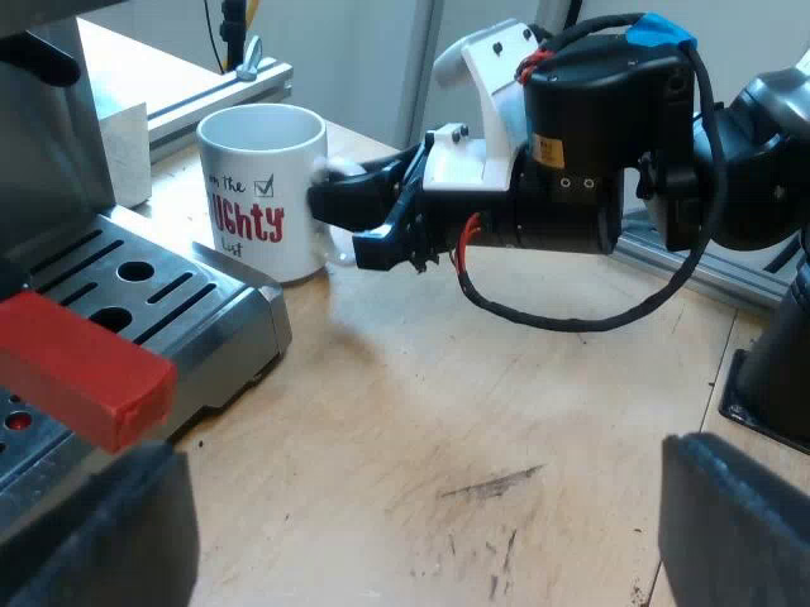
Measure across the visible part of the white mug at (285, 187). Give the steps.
Actual size: about 11.9 cm
Edge pixels: (272, 104), (300, 278)
Apparent size = sqrt((300 - 272)^2 + (278 - 104)^2) = 176 px
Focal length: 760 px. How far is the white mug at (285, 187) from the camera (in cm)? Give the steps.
Distance from the camera = focal length * actual size / apparent size = 760 * 11.9 / 176 = 51.4 cm
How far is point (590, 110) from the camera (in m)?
0.343
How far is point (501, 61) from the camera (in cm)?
39.2
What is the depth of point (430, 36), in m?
1.429
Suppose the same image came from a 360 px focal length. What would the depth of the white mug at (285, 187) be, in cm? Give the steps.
Distance from the camera = focal length * actual size / apparent size = 360 * 11.9 / 176 = 24.3 cm
